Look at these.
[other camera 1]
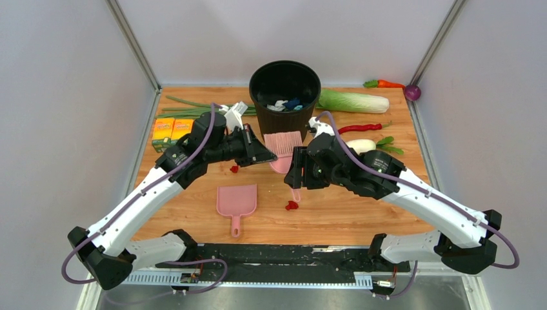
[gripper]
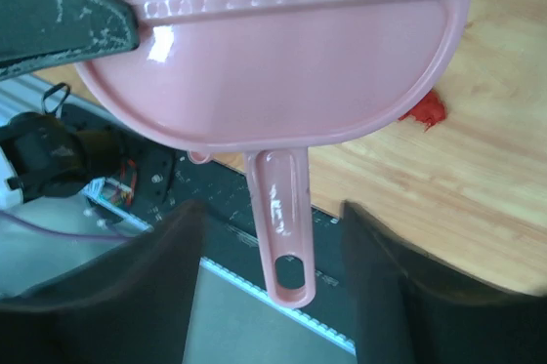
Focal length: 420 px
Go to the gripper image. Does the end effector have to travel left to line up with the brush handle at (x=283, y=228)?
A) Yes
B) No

B

